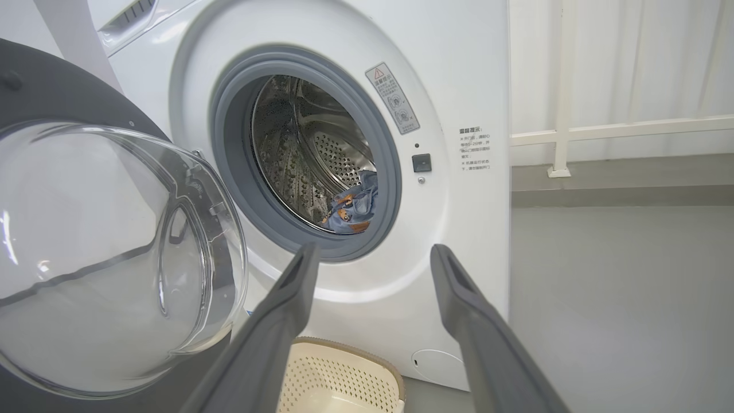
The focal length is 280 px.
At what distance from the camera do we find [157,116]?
44.3cm

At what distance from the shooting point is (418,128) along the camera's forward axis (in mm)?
315

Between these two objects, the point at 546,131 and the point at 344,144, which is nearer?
the point at 344,144

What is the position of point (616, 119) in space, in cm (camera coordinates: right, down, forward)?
(80.4, -27.2, 84.9)

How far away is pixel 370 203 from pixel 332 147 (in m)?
0.28

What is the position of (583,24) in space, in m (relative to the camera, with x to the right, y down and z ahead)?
(0.640, -0.526, 0.770)

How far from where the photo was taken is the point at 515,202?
0.97 meters

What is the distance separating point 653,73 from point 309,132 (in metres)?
1.01

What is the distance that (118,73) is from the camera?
0.43 meters

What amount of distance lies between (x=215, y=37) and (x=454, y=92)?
1.022 feet

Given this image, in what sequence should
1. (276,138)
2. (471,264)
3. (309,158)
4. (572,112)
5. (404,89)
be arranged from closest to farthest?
(404,89)
(471,264)
(276,138)
(309,158)
(572,112)

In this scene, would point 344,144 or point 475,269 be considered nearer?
point 475,269

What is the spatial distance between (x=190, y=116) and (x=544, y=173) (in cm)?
108.1

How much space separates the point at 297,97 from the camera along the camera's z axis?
671mm

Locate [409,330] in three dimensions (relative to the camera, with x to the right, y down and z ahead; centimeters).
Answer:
(7.5, 20.9, 46.1)

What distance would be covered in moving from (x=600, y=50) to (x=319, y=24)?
0.93 metres

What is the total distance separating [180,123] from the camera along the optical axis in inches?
17.74

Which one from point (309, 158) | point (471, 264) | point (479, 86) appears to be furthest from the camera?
point (309, 158)

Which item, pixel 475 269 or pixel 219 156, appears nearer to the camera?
pixel 475 269

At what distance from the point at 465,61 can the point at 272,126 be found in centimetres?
46.4

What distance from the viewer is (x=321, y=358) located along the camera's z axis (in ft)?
1.74

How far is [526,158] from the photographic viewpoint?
102.3 cm

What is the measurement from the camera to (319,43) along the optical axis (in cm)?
30.9
